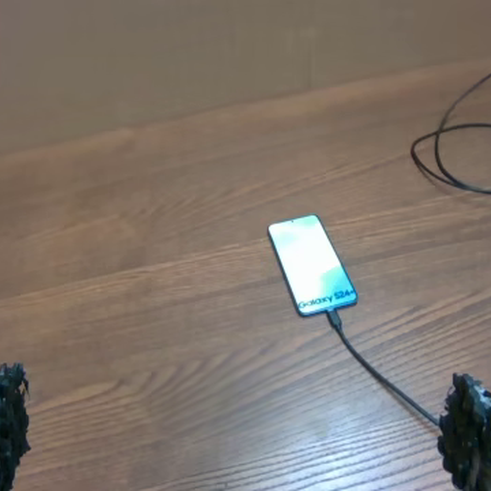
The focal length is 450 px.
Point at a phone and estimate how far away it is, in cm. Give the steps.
Pixel: (318, 281)
Edges: (284, 275), (336, 255)
Apparent size = sqrt((336 - 284)**2 + (275 - 255)**2) = 56 px
Actual size ~ 7.5 cm
Depth = focal length * actual size / apparent size = 450 * 7.5 / 56 = 60.3 cm
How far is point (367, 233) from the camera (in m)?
0.616
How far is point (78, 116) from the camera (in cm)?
83.8
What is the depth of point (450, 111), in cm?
79.5
